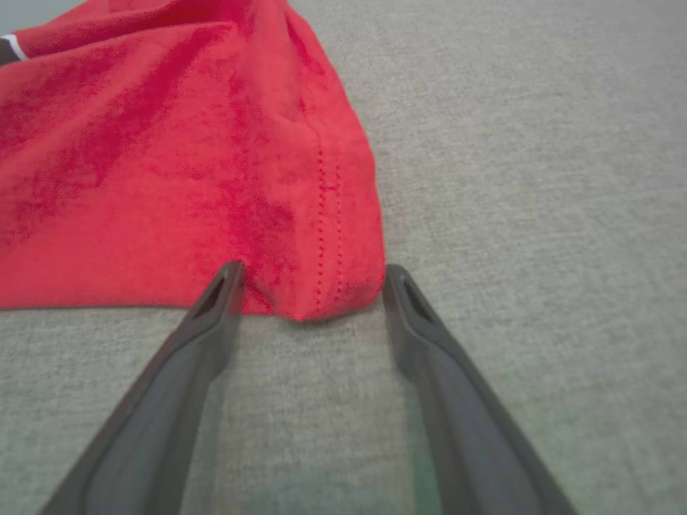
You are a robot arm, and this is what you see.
[INFO] point x=20, y=437 depth value: 7.9 cm
[INFO] depth reading for point x=259, y=310: 9.9 cm
[INFO] depth of point x=508, y=95: 14.5 cm
[INFO] distance camera to point x=576, y=23: 18.2 cm
[INFO] deeper object, point x=440, y=56 vs point x=273, y=291: Point x=440, y=56
[INFO] point x=199, y=43 camera distance: 12.9 cm
[INFO] point x=199, y=43 ↔ point x=259, y=310 distance: 10.7 cm
